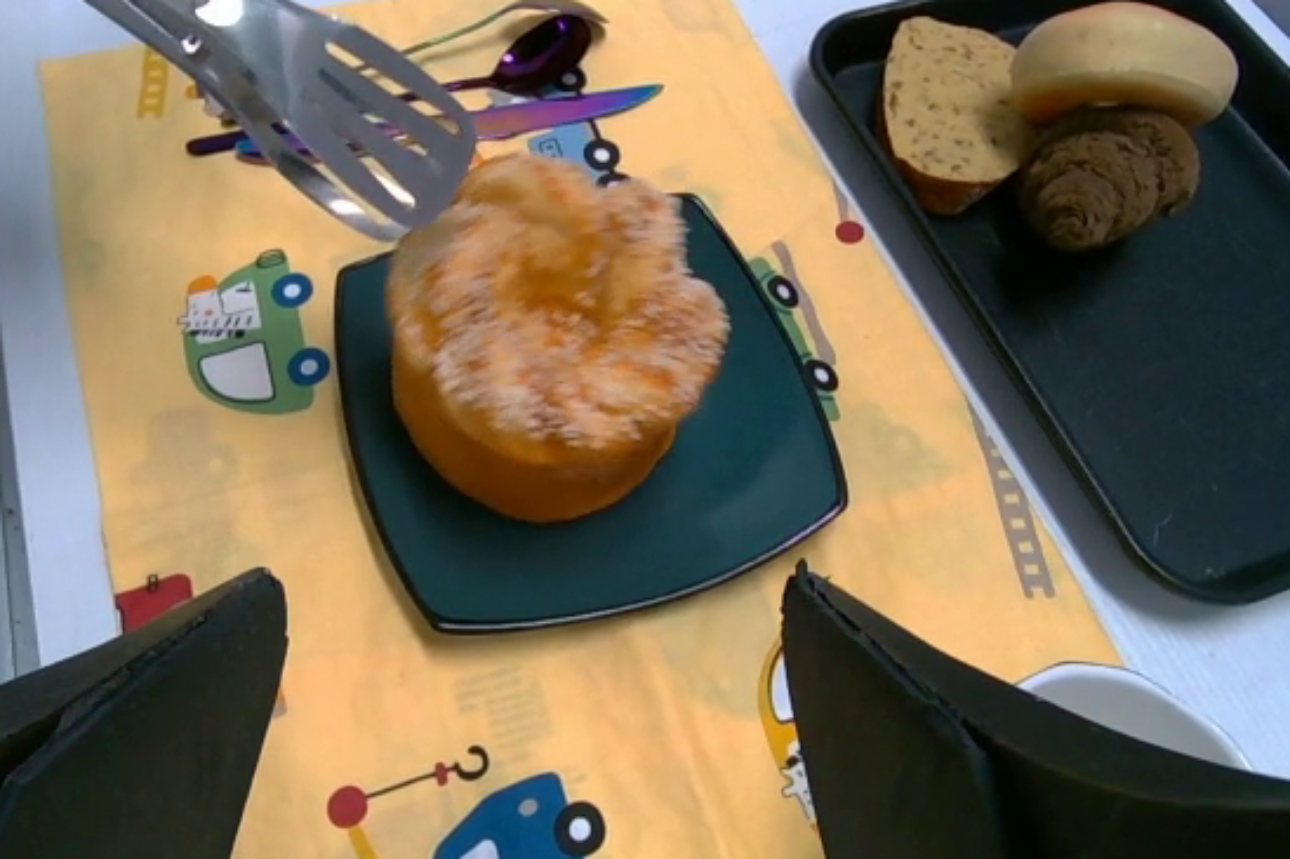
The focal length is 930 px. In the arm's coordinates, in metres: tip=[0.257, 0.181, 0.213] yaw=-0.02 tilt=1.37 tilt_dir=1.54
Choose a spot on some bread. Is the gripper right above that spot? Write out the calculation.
Bread: at (554, 337)
Going straight down, the gripper lands at: (518, 799)
Error right in the picture ≈ 0.005 m
Error up in the picture ≈ 0.134 m
Picture right, in the arm's axes = (cos(yaw), sin(yaw)) = (cos(-0.02), sin(-0.02)) = (1.000, -0.020)
Picture up, in the arm's axes = (-sin(yaw), cos(yaw)) = (0.020, 1.000)
Move = error right * picture right + error up * picture up = 0.005 * (1.000, -0.020) + 0.134 * (0.020, 1.000) = (0.008, 0.134) m
Goal = tip + move = (0.257, 0.181) + (0.008, 0.134) = (0.265, 0.315) m
Distance to move = sqrt(0.008^2 + 0.134^2) = 0.134 m
Lined up (within 0.02 m)? 0.134 >= 0.02, so no
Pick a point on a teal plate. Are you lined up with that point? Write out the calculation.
Teal plate: at (761, 500)
Going straight down, the gripper lands at: (518, 799)
Error right in the picture ≈ 0.089 m
Error up in the picture ≈ 0.110 m
Picture right, in the arm's axes = (cos(yaw), sin(yaw)) = (cos(-0.02), sin(-0.02)) = (1.000, -0.020)
Picture up, in the arm's axes = (-sin(yaw), cos(yaw)) = (0.020, 1.000)
Move = error right * picture right + error up * picture up = 0.089 * (1.000, -0.020) + 0.110 * (0.020, 1.000) = (0.091, 0.108) m
Goal = tip + move = (0.257, 0.181) + (0.091, 0.108) = (0.348, 0.289) m
Distance to move = sqrt(0.091^2 + 0.108^2) = 0.141 m
Lined up (within 0.02 m)? 0.141 >= 0.02, so no
